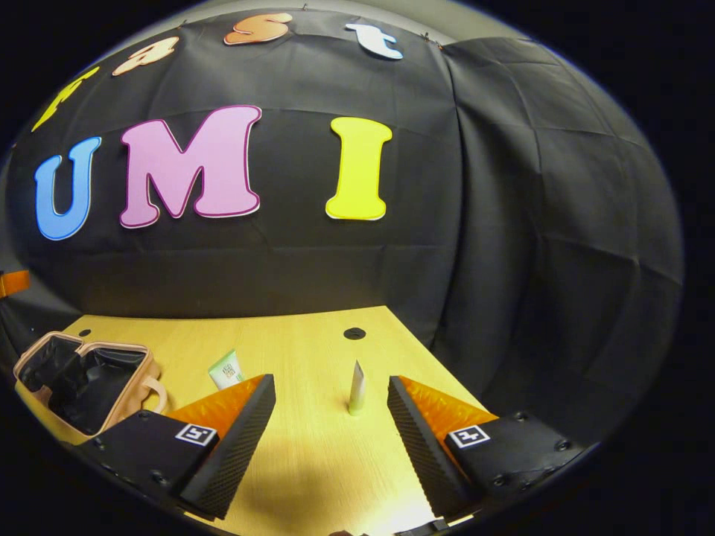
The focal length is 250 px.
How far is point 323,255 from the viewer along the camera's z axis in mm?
607

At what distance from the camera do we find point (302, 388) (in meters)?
0.379

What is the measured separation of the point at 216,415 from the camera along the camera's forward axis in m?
0.075

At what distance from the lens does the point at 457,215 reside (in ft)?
2.345

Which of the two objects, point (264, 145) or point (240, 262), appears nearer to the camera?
point (264, 145)

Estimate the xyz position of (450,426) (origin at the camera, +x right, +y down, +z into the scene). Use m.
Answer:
(0.044, 0.077, 0.077)

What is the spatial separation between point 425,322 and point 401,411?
0.765m

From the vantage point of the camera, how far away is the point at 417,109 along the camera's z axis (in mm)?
543

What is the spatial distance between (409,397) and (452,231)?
2.338 feet

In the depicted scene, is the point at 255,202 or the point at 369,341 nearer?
the point at 255,202

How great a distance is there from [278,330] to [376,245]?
1.209 feet

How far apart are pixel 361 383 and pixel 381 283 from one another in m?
0.440

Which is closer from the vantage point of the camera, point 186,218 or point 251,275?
point 186,218

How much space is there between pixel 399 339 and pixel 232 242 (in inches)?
19.28

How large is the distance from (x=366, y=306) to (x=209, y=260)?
47.1 cm

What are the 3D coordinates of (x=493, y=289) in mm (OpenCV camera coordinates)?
(432, 71, 666)

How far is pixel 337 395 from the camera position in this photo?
37.0 cm

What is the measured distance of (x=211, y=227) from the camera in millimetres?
472

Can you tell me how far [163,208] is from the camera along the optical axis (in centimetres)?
40.2

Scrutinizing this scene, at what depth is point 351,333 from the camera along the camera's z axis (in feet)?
1.933

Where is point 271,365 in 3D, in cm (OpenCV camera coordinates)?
(-17.4, 23.2, 43.5)
